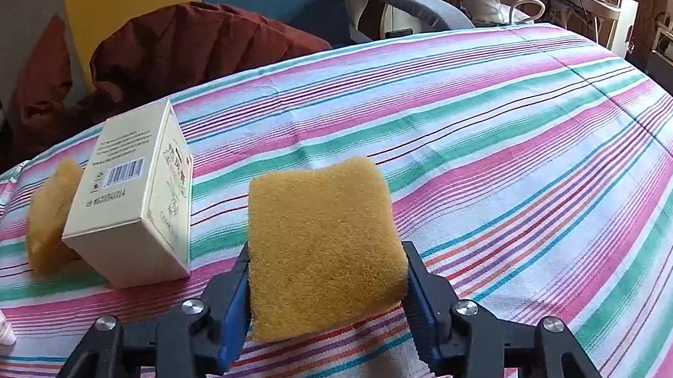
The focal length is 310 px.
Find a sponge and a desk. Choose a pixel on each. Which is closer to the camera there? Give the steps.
Sponge: at (322, 246), depth ≈ 10.1 cm
Desk: at (506, 168), depth ≈ 17.2 cm
Depths: 10.1 < 17.2
Answer: sponge
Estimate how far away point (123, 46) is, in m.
0.359
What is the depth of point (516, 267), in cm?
12.5
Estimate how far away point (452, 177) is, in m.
0.171
